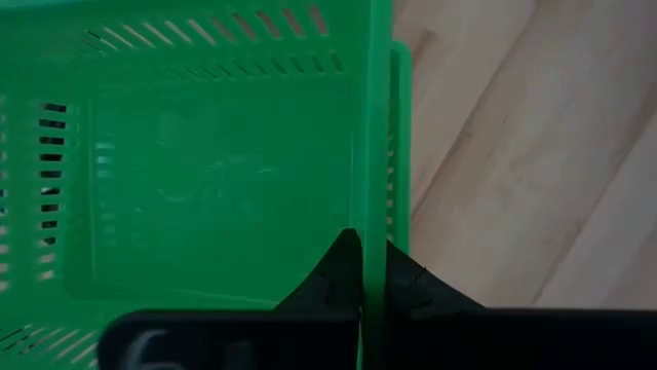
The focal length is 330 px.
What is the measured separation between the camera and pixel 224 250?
0.705ft

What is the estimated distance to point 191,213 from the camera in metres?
0.22

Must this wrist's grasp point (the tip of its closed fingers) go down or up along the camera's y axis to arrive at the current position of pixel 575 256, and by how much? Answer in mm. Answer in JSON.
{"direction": "down", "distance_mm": 44}

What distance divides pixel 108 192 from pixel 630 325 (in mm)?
273

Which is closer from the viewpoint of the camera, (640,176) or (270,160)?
(270,160)

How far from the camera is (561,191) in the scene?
1.019ft

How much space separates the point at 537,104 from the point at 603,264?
0.16 meters

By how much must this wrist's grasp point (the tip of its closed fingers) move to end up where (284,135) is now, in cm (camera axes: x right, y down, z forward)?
(-3.8, -5.2, 9.4)

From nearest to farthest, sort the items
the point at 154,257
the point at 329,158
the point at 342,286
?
the point at 342,286 < the point at 329,158 < the point at 154,257

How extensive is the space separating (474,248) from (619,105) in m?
0.19

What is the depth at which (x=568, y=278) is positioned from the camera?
305 millimetres

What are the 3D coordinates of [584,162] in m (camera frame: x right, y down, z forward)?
(0.238, -0.024, 0.309)

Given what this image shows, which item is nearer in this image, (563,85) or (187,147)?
(187,147)

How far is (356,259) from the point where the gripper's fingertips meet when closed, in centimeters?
2.9

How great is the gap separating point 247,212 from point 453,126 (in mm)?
222

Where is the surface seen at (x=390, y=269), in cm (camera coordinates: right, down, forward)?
(1.4, 1.8, 7.5)

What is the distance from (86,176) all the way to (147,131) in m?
0.06

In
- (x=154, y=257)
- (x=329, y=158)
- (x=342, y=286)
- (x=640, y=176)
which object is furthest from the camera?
(x=640, y=176)

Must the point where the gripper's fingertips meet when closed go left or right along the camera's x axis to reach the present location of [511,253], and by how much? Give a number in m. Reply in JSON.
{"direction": "right", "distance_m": 0.161}

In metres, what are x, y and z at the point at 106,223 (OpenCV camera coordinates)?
(-0.159, 0.025, 0.233)

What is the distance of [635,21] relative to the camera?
310mm

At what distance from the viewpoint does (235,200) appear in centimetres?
21.2

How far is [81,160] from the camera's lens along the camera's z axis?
0.766ft

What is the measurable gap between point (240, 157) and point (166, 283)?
0.329 feet

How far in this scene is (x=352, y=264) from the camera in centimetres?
7.8

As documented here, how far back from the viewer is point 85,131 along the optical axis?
0.23 metres

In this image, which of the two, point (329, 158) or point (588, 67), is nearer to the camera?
point (329, 158)
